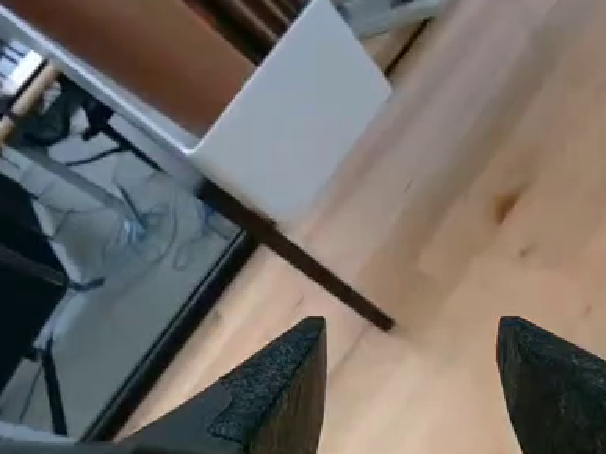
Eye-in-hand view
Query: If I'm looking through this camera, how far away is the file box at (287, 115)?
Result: 0.227 meters
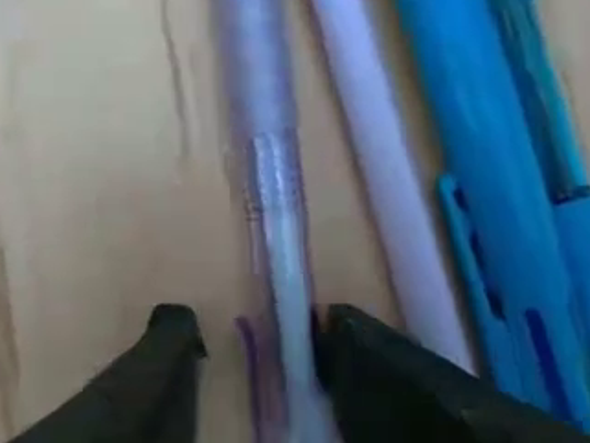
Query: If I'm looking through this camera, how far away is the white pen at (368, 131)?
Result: 0.103 meters
